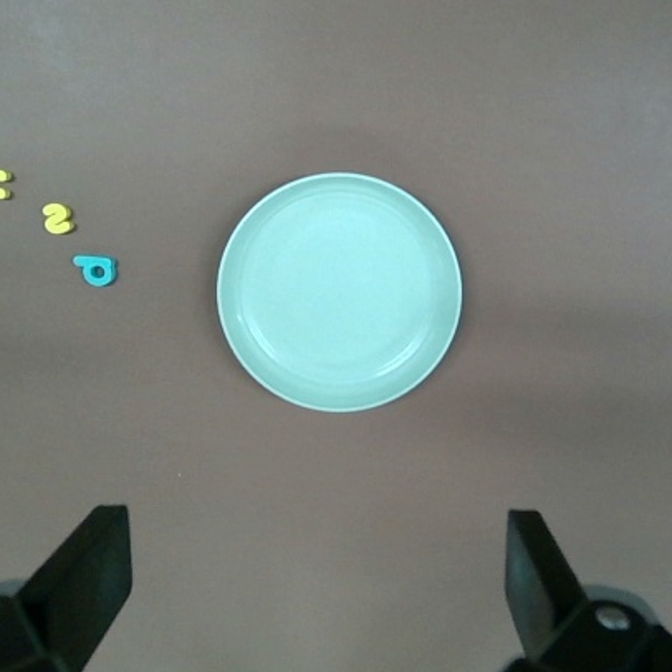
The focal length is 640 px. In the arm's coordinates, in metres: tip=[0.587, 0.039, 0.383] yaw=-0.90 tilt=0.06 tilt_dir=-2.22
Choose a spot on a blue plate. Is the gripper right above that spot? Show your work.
Blue plate: pixel (338, 292)
Where the gripper would land: (341, 282)
Gap right in the picture ≈ -0.003 m
Gap up in the picture ≈ -0.009 m
Picture right, in the arm's axes = (cos(yaw), sin(yaw)) = (cos(-0.90), sin(-0.90)) = (0.622, -0.783)
Picture up, in the arm's axes = (-sin(yaw), cos(yaw)) = (0.783, 0.622)
Move = gap right * picture right + gap up * picture up = -0.003 * (0.622, -0.783) + (-0.009) * (0.783, 0.622) = (-0.009, -0.003) m
Goal = tip + move = (0.587, 0.039) + (-0.009, -0.003) = (0.578, 0.036) m
Distance to move = sqrt((-0.009)^2 + (-0.003)^2) = 0.009 m
Lined up (within 0.02 m)? 0.009 < 0.02, so yes
